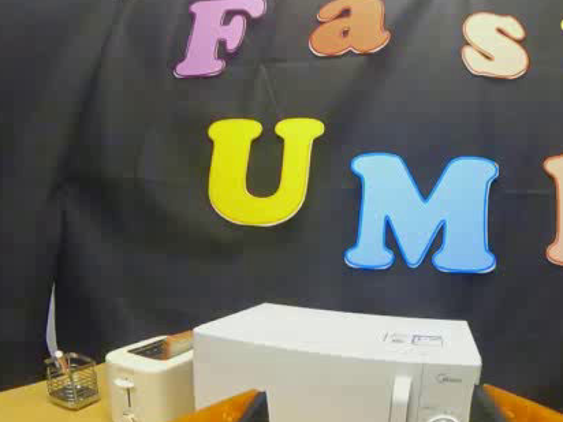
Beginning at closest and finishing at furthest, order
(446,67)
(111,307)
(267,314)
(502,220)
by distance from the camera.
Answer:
1. (267,314)
2. (502,220)
3. (446,67)
4. (111,307)

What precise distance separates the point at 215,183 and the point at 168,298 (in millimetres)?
340

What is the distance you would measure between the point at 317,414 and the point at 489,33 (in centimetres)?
105.0

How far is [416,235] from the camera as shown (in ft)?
3.025

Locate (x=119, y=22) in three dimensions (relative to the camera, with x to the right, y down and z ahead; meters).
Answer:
(-0.560, -0.690, 1.281)

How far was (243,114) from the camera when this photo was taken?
3.629ft

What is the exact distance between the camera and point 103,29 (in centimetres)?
124.3

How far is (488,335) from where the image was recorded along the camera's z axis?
836mm

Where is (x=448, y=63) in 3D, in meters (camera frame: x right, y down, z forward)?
(0.391, -0.417, 0.978)

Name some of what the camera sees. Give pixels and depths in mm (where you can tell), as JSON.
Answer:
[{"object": "small wire basket", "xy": [73, 378]}, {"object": "white microwave", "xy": [340, 387], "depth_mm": 509}, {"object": "white toaster", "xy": [146, 384], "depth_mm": 597}]

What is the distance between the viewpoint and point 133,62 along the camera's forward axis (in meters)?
1.226

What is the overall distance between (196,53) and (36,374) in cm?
109.6

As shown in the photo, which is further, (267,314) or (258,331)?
(267,314)

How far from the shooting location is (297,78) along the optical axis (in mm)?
1086

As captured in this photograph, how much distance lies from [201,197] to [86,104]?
518 millimetres

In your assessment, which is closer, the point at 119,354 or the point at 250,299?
the point at 119,354

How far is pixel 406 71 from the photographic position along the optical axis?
1.004m

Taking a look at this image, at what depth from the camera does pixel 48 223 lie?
1107 mm
